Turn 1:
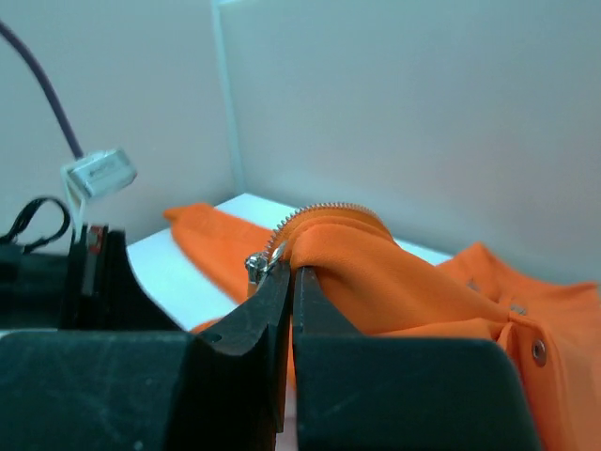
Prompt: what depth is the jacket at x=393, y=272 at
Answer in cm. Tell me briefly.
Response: That's 14.7 cm.

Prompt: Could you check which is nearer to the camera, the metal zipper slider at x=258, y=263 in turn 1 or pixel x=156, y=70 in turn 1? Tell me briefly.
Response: The metal zipper slider at x=258, y=263 in turn 1 is closest.

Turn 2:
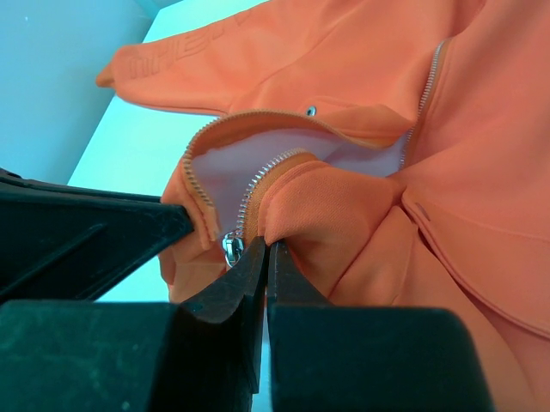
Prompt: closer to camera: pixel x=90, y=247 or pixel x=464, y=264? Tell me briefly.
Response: Pixel x=90, y=247.

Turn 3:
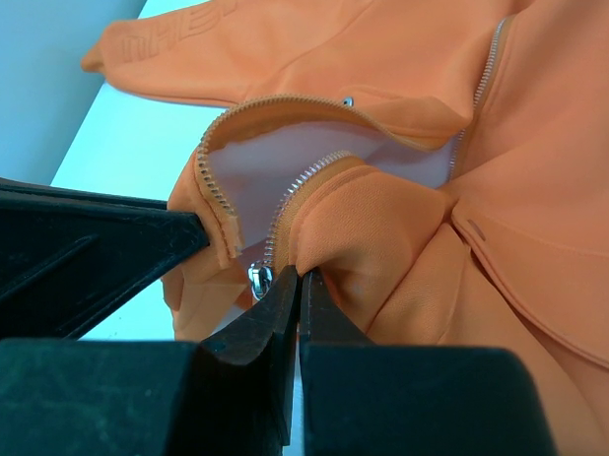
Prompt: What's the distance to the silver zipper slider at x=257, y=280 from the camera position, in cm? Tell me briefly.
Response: Roughly 15.1 cm.

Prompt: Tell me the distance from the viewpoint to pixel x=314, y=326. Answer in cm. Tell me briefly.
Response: Around 8.7 cm.

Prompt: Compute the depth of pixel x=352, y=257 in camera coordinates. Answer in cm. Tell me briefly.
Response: About 14.5 cm.

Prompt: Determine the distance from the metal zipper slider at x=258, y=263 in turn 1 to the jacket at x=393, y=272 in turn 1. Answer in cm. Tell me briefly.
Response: About 5.4 cm.

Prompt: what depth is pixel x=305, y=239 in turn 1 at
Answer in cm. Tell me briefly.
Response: About 13.5 cm.

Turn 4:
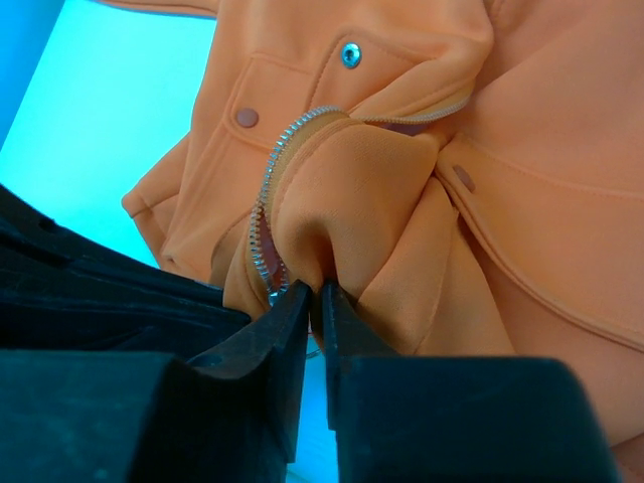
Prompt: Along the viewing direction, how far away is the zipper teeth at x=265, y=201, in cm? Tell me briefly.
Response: About 14.4 cm from the camera.

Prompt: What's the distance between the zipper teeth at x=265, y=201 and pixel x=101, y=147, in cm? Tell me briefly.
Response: About 36.3 cm, straight-line.

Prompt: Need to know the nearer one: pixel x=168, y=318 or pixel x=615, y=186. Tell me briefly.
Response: Pixel x=168, y=318 sits closer.

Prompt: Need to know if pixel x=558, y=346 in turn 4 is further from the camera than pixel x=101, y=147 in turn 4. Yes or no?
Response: no

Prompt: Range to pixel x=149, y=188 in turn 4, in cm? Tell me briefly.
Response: Looks like 34.1 cm.

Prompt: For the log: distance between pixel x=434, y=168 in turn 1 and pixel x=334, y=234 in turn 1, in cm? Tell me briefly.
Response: Straight line: 60.4 cm.

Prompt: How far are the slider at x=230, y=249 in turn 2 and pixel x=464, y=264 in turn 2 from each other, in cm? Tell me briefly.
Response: They're about 17.7 cm apart.

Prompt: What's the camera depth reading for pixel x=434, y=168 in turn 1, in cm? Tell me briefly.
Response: Estimated at 68.8 cm.

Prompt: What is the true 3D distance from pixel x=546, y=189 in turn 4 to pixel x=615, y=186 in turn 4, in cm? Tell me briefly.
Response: I get 2.8 cm.

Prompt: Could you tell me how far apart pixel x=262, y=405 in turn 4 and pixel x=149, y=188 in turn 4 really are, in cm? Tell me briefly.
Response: Close to 31.7 cm.

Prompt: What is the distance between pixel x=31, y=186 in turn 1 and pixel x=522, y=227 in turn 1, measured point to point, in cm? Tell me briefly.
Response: Somewhere around 86.1 cm.

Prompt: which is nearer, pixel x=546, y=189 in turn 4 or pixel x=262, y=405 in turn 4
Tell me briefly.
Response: Pixel x=262, y=405 in turn 4 is nearer.

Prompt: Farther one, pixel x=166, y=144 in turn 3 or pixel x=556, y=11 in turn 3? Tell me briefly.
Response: That would be pixel x=166, y=144 in turn 3.

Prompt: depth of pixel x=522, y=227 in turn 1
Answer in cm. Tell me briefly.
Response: About 63.6 cm from the camera.

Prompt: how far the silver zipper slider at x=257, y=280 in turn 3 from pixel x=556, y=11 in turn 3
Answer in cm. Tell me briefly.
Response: 28.0 cm or so.

